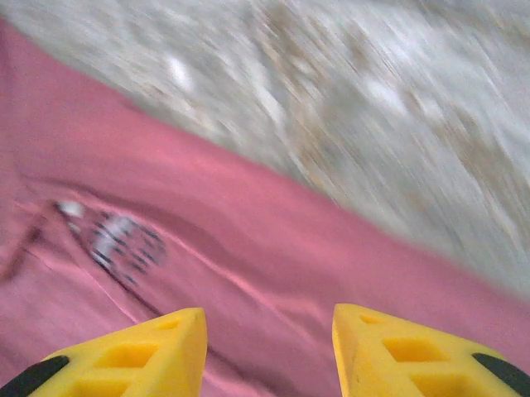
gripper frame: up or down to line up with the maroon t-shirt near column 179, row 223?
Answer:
down
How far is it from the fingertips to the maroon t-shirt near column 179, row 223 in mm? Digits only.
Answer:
150
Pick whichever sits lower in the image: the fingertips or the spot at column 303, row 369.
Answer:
the spot at column 303, row 369
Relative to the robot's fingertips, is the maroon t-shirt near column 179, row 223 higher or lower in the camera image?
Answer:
higher
